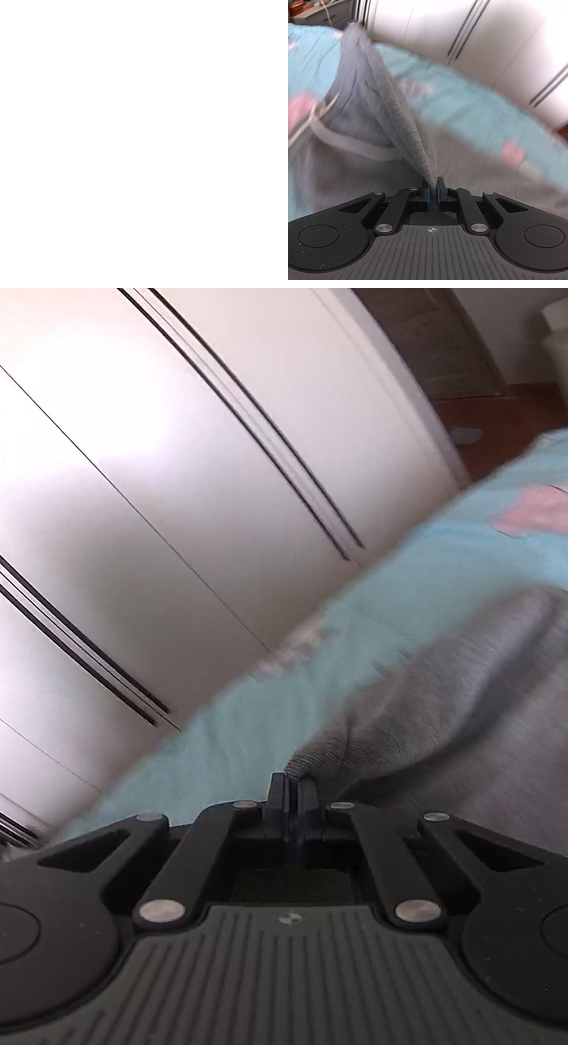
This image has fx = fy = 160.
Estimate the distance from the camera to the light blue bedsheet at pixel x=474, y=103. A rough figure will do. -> 0.46 m
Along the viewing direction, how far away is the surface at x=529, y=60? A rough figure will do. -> 1.06 m
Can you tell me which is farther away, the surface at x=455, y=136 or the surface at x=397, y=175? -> the surface at x=455, y=136
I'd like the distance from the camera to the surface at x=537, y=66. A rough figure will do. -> 1.06 m
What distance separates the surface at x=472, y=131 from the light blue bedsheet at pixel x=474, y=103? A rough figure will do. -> 0.11 m
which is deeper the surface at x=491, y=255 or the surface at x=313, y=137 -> the surface at x=313, y=137
